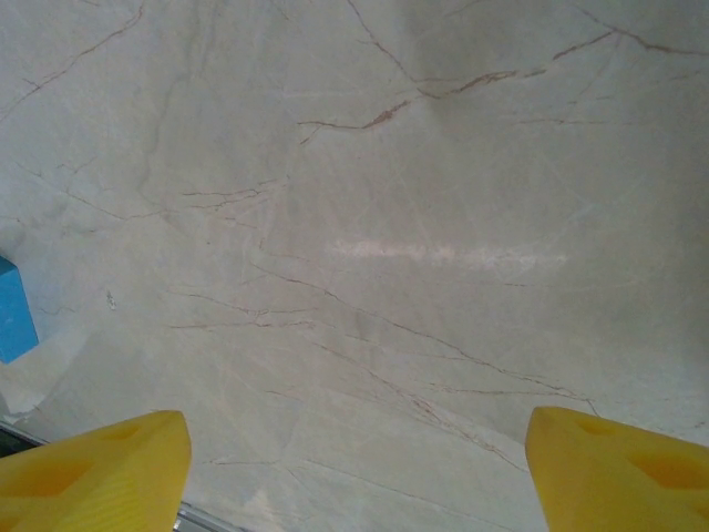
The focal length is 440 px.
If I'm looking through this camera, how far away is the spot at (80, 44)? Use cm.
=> 13 cm
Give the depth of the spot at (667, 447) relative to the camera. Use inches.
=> 3 in
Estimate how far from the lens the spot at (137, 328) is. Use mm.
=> 198 mm
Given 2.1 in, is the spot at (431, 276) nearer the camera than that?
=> no
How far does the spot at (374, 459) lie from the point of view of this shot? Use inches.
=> 7 in
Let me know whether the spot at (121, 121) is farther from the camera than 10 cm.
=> yes
